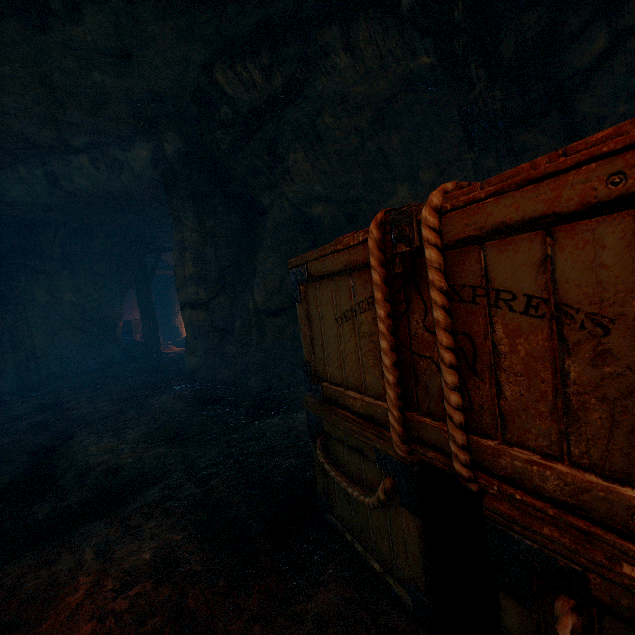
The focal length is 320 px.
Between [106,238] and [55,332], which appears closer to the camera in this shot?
[55,332]

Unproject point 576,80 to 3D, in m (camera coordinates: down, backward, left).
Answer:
(-2.73, -3.67, -3.00)

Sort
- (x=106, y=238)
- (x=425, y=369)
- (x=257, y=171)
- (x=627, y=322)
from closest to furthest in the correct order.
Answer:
1. (x=627, y=322)
2. (x=425, y=369)
3. (x=257, y=171)
4. (x=106, y=238)

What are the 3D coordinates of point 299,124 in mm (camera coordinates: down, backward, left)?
(-3222, -5301, 306)

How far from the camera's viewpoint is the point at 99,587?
1.63 m

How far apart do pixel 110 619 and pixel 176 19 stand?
575 centimetres

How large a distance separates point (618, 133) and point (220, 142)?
617 cm

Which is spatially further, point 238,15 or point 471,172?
point 471,172

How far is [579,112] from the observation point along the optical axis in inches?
149

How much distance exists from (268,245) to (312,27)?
3.31 meters

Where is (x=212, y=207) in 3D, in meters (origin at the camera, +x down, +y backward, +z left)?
(-2.26, -6.56, 2.16)

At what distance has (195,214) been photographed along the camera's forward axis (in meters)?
6.42

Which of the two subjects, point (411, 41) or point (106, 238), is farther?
point (106, 238)

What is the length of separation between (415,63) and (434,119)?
2.95ft

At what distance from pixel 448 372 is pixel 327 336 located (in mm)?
848

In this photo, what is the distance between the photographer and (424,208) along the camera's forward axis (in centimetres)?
95

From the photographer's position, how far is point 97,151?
6.67 metres

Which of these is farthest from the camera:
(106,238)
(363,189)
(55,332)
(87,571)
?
(106,238)

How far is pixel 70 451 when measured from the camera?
3654 mm

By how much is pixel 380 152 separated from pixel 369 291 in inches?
196

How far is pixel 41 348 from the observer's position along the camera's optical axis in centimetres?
871

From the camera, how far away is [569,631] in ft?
2.54

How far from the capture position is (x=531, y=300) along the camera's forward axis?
80cm
